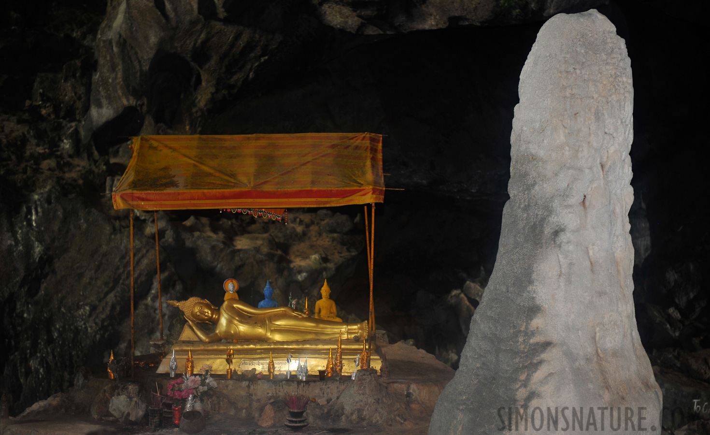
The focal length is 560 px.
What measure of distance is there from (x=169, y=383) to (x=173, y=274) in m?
4.27

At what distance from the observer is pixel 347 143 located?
25.5 feet

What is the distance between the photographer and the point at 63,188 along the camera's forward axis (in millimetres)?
9820

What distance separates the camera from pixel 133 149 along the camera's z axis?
7.63 meters

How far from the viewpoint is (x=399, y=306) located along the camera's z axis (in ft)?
42.3

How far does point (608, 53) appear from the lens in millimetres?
3385

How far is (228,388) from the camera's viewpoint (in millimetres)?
6723

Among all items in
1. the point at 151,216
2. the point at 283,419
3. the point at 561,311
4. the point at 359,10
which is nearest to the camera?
the point at 561,311

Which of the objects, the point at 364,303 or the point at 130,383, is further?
the point at 364,303

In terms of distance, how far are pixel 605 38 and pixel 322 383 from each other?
4.80 meters

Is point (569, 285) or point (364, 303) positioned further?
point (364, 303)

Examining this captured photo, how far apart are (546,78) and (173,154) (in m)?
5.53

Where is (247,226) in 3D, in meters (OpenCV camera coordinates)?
(-2.25, 0.19, 11.81)

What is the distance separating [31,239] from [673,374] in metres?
10.8

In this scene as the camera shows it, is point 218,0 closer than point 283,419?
No

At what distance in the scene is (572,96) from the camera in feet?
10.9

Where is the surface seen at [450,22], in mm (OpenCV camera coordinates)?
(1457, -2962, 8578)

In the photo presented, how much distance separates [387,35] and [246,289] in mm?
5635

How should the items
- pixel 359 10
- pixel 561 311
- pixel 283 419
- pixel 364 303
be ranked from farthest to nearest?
1. pixel 364 303
2. pixel 359 10
3. pixel 283 419
4. pixel 561 311

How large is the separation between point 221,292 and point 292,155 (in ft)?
15.6

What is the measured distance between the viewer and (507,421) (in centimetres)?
314

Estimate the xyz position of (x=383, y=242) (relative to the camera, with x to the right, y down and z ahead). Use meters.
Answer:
(0.64, 0.57, 12.59)

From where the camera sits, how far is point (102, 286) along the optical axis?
1005cm
